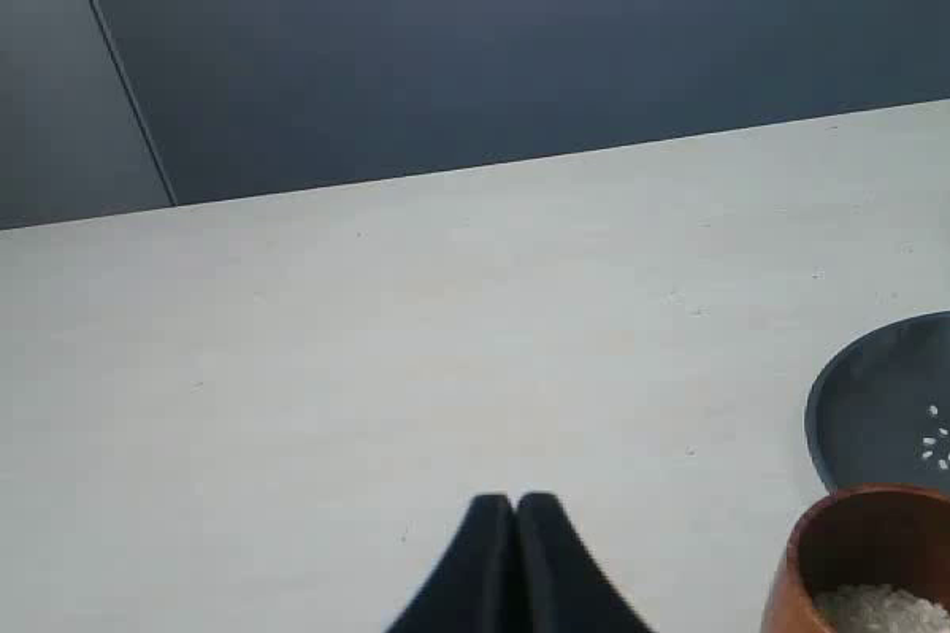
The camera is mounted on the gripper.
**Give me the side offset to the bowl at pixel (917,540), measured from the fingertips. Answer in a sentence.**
With respect to the gripper tips, the lateral displacement of the bowl at pixel (917,540) is 5.0 inches to the right.

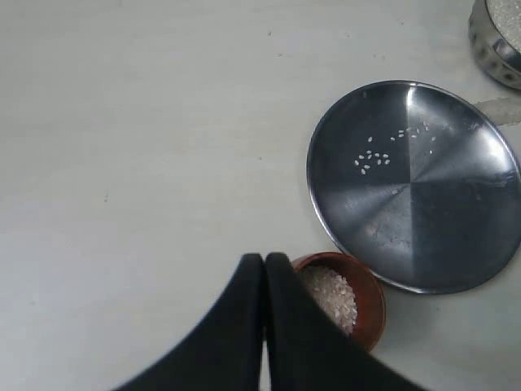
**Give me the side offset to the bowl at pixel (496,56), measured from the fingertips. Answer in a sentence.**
With respect to the gripper tips, the lateral displacement of the bowl at pixel (496,56) is 8.8 inches to the right.

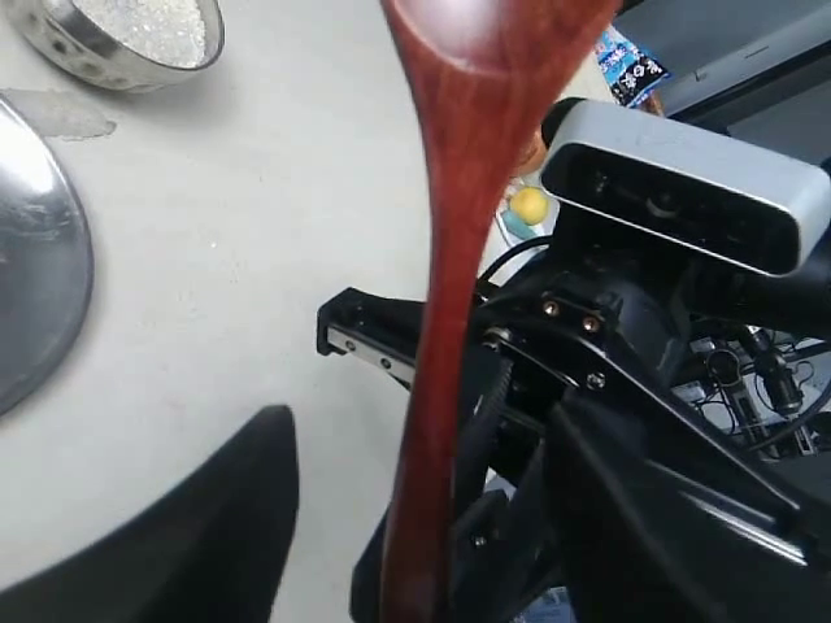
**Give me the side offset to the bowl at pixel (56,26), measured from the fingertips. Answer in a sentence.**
With respect to the gripper tips, the lateral displacement of the bowl at pixel (56,26) is 7.5 inches to the left.

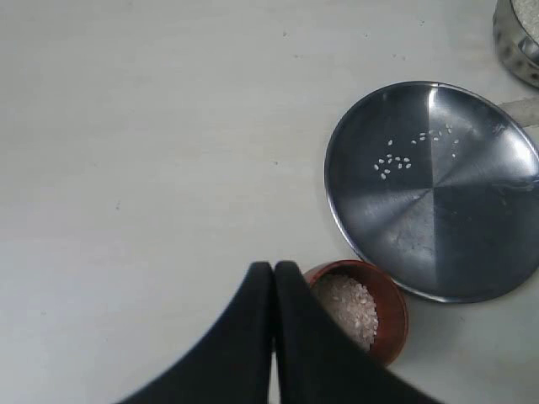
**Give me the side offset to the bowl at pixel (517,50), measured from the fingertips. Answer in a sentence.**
With respect to the gripper tips, the lateral displacement of the bowl at pixel (517,50) is 8.9 inches to the right.

